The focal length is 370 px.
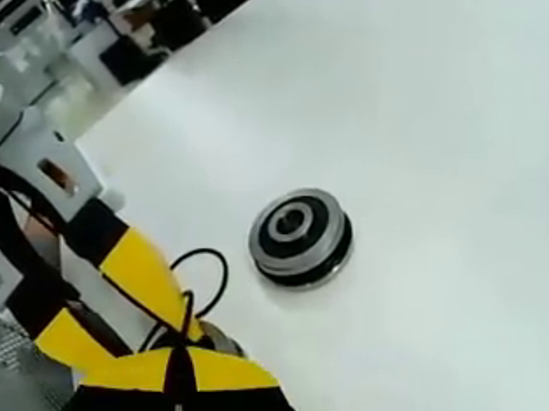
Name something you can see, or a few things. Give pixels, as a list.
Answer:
- thin black rubber ring (205, 277)

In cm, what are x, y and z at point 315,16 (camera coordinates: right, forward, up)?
(5.0, 33.8, 18.5)

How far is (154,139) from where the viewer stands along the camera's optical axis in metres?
0.322

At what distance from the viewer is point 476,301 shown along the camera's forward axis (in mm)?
117

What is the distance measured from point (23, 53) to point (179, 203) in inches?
167.91

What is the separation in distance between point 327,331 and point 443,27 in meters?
0.215

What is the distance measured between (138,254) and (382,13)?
27.3 centimetres

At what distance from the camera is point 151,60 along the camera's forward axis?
2971mm

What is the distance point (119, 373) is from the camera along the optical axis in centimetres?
8.4

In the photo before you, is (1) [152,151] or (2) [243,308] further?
(1) [152,151]

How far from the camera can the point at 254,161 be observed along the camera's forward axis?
229 mm

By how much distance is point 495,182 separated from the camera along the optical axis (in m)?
0.141

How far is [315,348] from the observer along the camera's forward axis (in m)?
0.135

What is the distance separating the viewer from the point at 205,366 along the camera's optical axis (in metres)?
0.095

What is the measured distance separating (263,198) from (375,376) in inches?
4.54

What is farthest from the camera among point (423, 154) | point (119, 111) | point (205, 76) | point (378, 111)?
point (119, 111)

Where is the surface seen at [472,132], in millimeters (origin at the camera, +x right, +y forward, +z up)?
(100, 162, 32)

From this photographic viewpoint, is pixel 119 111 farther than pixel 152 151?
Yes
